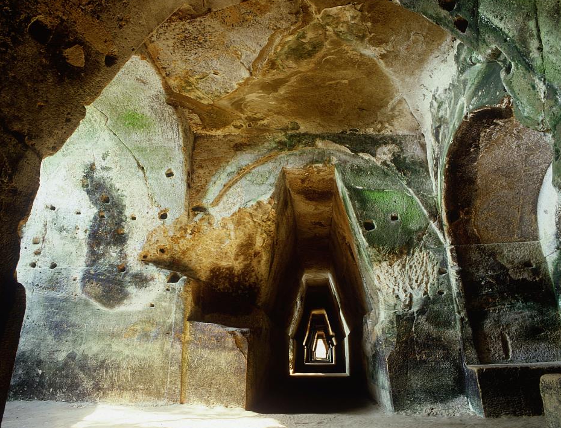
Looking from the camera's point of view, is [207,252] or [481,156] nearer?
[481,156]

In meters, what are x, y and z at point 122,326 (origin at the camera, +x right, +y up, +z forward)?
(-1.48, -1.05, 3.67)

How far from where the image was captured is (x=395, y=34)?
2.94m

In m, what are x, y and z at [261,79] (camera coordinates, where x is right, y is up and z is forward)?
(-0.16, 1.15, 3.39)

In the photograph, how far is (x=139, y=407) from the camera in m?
3.38

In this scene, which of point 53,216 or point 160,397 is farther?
point 53,216

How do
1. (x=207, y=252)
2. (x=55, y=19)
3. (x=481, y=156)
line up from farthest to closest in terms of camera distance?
1. (x=207, y=252)
2. (x=481, y=156)
3. (x=55, y=19)

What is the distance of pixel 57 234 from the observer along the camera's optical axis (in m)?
3.99

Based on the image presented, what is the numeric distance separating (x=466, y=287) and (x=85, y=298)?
3548mm

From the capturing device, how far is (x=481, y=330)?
11.3 feet

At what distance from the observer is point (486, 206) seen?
361 centimetres

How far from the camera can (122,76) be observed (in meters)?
3.44

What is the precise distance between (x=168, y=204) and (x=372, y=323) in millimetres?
2452

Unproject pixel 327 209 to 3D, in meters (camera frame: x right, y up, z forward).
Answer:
(0.60, 0.05, 5.08)

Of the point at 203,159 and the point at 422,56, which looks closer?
the point at 422,56

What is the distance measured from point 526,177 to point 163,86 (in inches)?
130

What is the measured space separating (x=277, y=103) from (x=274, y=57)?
64 centimetres

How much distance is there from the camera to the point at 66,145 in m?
4.13

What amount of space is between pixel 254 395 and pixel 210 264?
1358mm

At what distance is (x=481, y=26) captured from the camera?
1.77 meters

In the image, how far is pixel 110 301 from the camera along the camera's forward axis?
3.73m

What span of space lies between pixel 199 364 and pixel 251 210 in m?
1.51

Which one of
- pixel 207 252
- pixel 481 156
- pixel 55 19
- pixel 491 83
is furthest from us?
pixel 207 252
